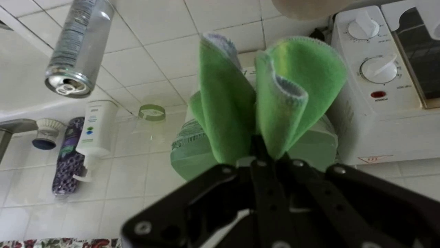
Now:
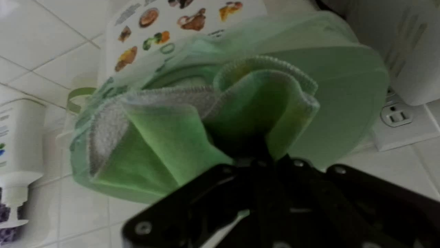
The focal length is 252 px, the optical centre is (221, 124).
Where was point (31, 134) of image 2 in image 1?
[108, 124]
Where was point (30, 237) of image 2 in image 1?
[83, 192]
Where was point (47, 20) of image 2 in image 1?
[151, 67]
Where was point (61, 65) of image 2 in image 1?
[143, 88]
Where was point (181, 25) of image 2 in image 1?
hidden
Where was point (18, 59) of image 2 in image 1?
[122, 80]
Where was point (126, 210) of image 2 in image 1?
[159, 187]
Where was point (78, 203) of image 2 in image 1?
[123, 177]
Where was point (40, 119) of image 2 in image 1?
[114, 115]
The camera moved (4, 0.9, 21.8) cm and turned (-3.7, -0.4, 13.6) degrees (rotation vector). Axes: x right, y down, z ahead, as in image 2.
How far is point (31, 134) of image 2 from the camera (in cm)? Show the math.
Same point in image 1: (108, 124)
Lens distortion: small
Corrected for the turn = (108, 124) rotated by (3.7, 0.4, -13.6) degrees = (111, 134)
Disparity in x = 111 - 31 = 80 px
Pixels from centre = 111 - 221 = -110 px
Depth = (focal length × move right - pixels from centre × move ahead) / disparity = (252 × 4 - (-110) × 21.8) / 80 = (1008 - (-2398)) / 80 = 3406 / 80 = 42.6 cm
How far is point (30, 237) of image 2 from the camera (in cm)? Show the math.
Same point in image 1: (83, 192)
Lens distortion: small
Corrected for the turn = (83, 192) rotated by (3.7, 0.4, -13.6) degrees = (105, 204)
Disparity in x = 105 - 30 = 75 px
Pixels from centre = 105 - 221 = -116 px
Depth = (focal length × move right - pixels from centre × move ahead) / disparity = (252 × 4 - (-116) × 21.8) / 75 = (1008 - (-2528.8)) / 75 = 3536.8 / 75 = 47.2 cm
